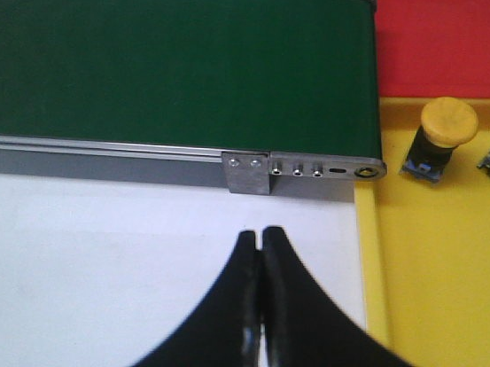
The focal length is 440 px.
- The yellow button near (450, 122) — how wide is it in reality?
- 0.04 meters.
